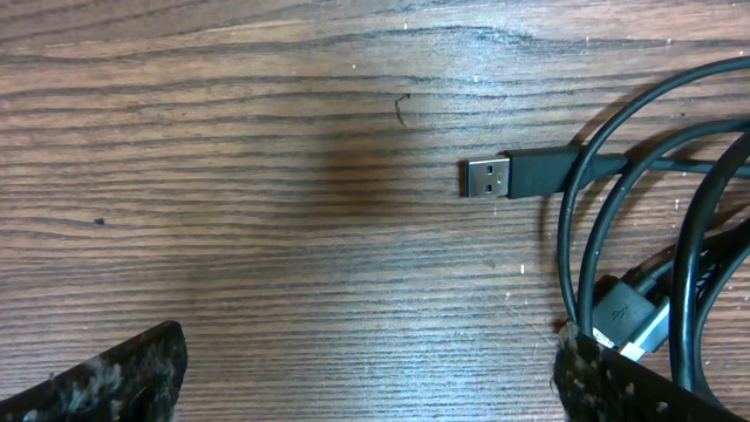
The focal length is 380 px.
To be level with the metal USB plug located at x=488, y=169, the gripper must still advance 4.4 centimeters.
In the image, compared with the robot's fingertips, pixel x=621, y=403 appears lower.
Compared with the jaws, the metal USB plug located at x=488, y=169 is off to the right.
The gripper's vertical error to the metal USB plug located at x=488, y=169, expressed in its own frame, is 3.1 centimeters up.
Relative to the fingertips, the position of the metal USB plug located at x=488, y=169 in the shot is higher.
